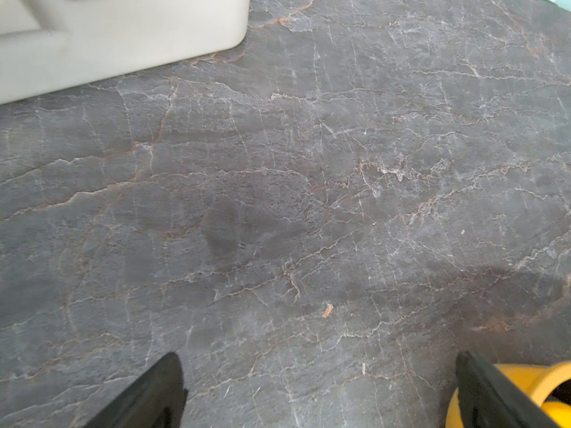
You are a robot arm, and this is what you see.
Which way is the white case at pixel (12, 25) from the gripper, left or right? left
Measured only along the gripper's pointing direction, how far away from the fingertips is the white case? Measure in centimetres. Leave out the unit. 8.0
